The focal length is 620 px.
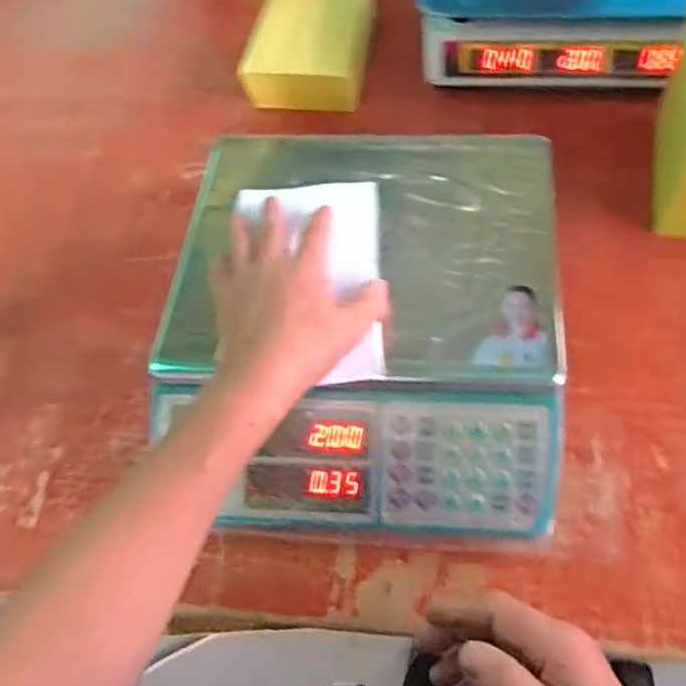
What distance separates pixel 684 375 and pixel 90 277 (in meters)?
0.56

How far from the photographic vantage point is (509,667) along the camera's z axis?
1.130 ft

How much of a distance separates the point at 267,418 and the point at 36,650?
0.15m

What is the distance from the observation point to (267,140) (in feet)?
1.76

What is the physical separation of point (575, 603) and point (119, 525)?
1.004 feet

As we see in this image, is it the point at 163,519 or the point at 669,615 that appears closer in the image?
the point at 163,519

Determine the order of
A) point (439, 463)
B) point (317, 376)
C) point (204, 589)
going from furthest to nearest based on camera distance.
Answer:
1. point (204, 589)
2. point (439, 463)
3. point (317, 376)

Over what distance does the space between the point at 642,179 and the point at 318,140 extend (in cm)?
32.0

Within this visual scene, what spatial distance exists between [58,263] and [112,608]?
40.6 cm

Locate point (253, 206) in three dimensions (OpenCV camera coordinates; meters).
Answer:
(-0.069, -0.110, 0.500)

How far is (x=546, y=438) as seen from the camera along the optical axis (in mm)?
440

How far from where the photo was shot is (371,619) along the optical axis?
486mm

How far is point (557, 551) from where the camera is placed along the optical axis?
471 millimetres

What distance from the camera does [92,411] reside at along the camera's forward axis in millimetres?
589

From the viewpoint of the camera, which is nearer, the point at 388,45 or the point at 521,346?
the point at 521,346

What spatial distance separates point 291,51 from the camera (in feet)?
2.18

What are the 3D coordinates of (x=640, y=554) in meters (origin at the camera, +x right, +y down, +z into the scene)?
(0.220, 0.154, 0.457)

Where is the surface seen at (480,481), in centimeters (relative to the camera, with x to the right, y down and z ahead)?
(10.0, 9.6, 45.1)

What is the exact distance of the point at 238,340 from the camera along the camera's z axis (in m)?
0.41

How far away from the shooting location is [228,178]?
54.0cm

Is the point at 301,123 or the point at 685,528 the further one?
the point at 301,123

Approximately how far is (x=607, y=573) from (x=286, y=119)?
0.54 m

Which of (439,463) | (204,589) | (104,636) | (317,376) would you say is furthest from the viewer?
(204,589)
